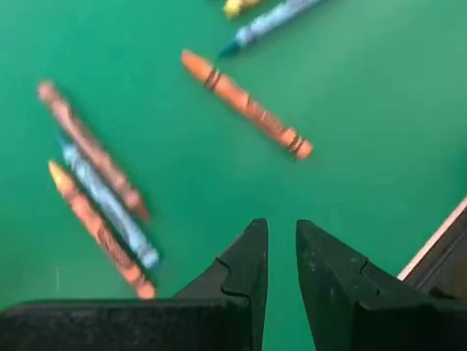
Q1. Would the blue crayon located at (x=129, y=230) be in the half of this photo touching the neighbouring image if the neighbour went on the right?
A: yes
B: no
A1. B: no

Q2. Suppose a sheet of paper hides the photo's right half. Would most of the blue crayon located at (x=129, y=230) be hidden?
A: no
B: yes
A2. A: no

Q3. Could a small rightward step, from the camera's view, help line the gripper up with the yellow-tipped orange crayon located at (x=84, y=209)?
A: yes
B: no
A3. B: no

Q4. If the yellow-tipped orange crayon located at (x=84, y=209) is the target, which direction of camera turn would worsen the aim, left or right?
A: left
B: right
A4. B: right

